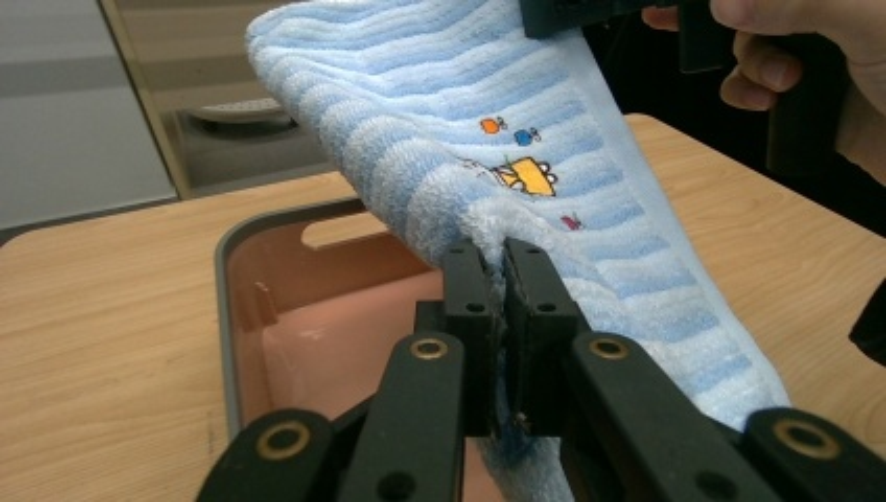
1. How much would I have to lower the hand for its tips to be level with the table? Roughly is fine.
20 centimeters
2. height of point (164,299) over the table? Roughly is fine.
0 centimeters
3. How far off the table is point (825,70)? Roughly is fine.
22 centimeters
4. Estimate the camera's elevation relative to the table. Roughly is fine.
28 centimeters
